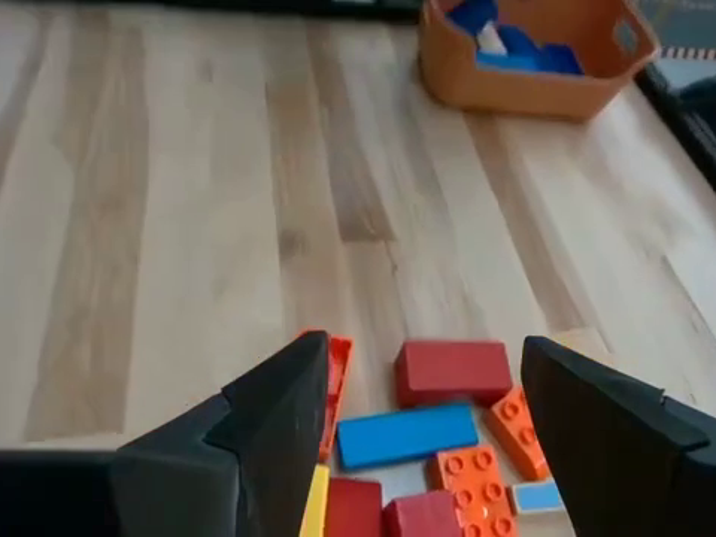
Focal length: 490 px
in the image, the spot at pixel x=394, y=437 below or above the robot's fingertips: below
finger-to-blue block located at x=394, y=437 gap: 0.163 m
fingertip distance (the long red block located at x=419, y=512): 0.149 m
